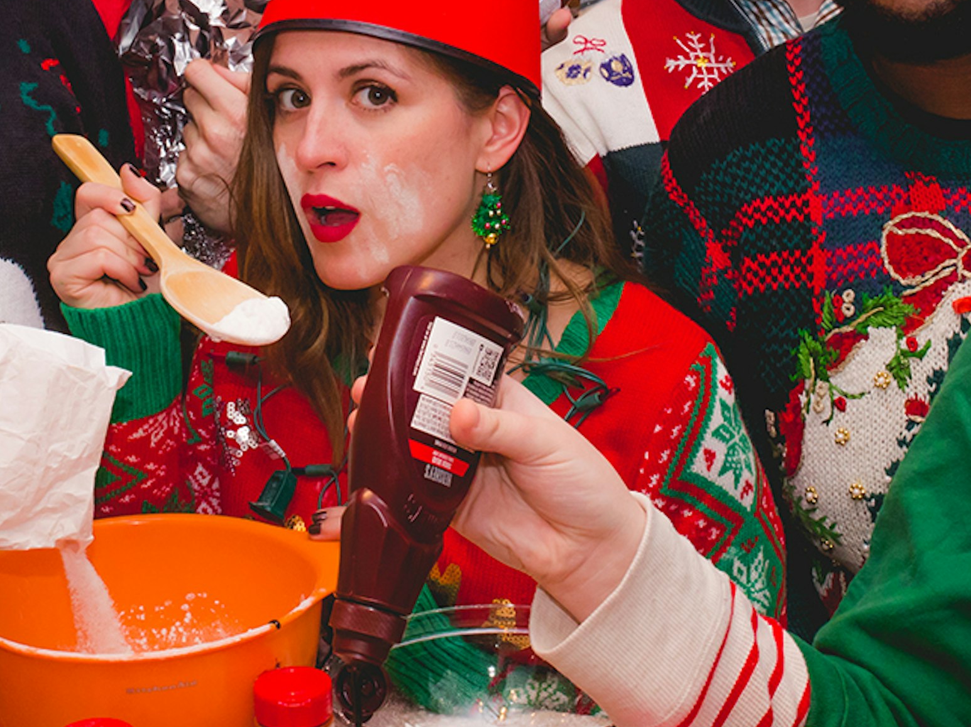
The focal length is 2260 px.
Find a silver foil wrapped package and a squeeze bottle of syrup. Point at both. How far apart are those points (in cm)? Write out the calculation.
Silver foil wrapped package: at (174, 33), depth: about 174.4 cm
Squeeze bottle of syrup: at (408, 462), depth: about 108.0 cm
Difference in the image plane: about 30.3 cm
Depth difference = 174.4 - 108.0 = 66.4 cm
Total distance = sqrt(difference in the image plane^2 + depth difference^2) = sqrt(30.3^2 + 66.4^2) = 73.0 cm
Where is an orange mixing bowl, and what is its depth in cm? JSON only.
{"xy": [162, 682], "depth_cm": 116.9}
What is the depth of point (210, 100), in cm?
170.2
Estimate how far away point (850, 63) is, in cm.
166.4
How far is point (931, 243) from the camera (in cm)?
157.1
